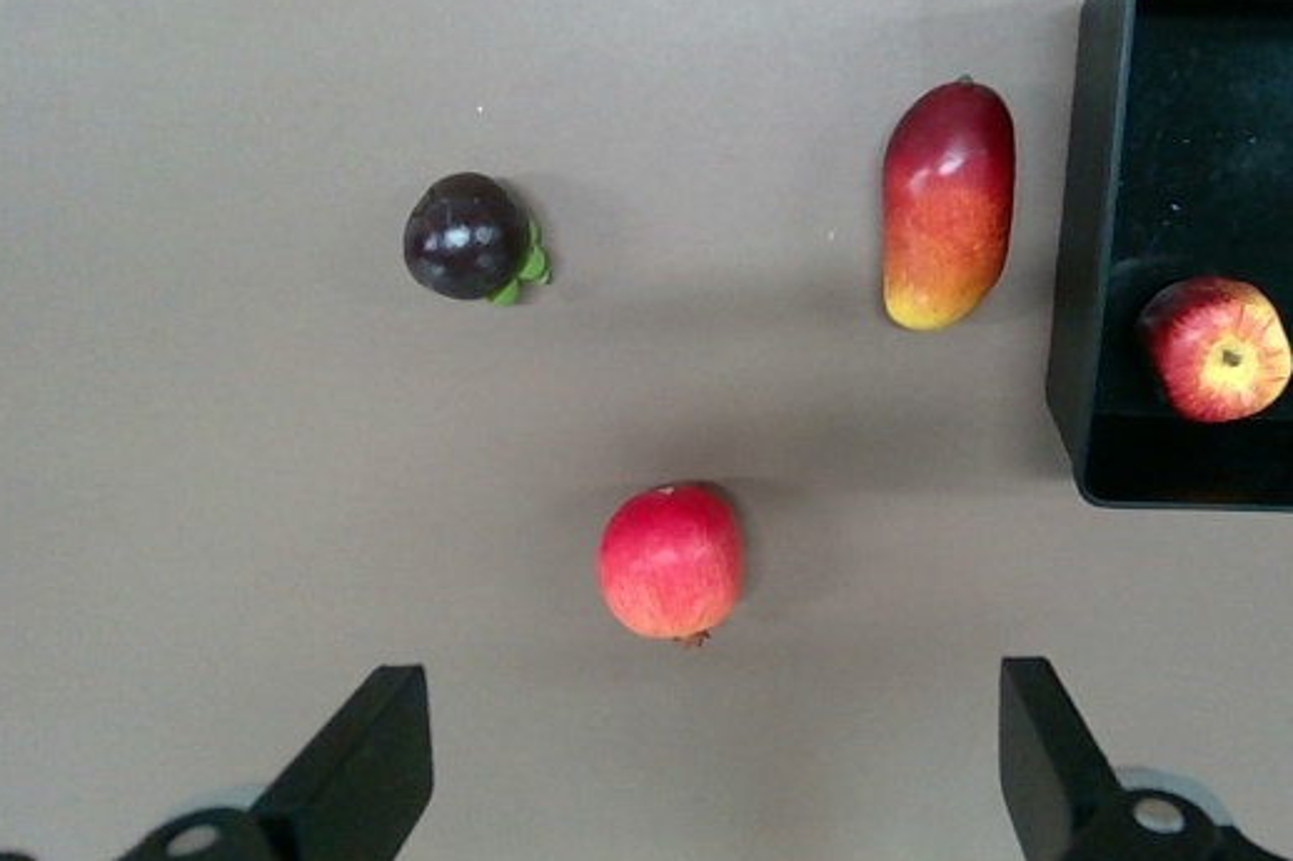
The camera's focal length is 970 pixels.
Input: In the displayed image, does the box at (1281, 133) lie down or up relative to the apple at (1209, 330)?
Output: up
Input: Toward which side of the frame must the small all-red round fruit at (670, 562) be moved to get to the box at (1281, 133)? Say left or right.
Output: right
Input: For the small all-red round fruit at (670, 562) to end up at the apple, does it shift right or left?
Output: right
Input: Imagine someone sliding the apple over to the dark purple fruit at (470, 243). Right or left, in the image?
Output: left
